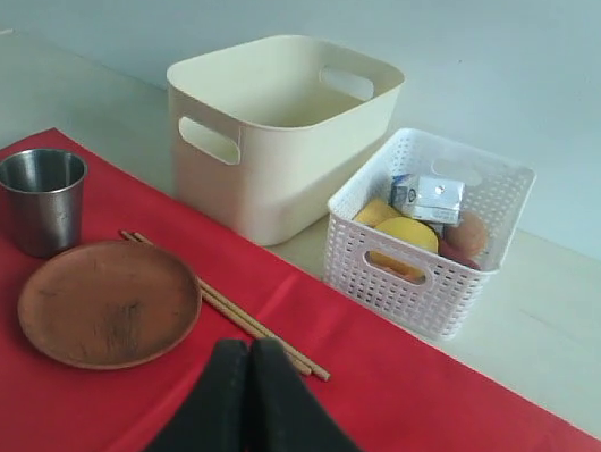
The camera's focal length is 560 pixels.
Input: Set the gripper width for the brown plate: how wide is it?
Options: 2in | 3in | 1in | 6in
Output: 6in
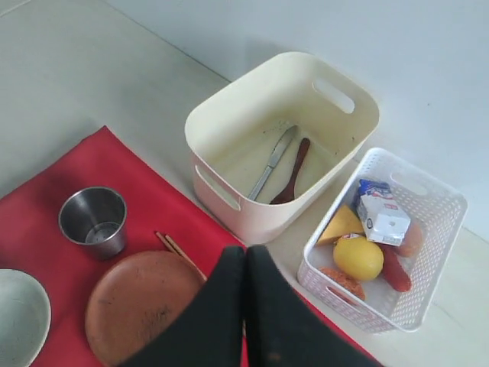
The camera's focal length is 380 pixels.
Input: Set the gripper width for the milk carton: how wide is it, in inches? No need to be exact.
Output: 3in
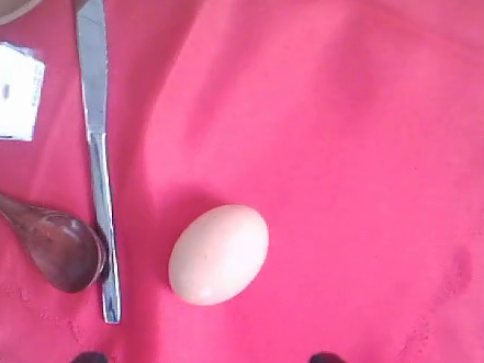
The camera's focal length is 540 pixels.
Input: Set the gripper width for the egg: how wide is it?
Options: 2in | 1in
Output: 2in
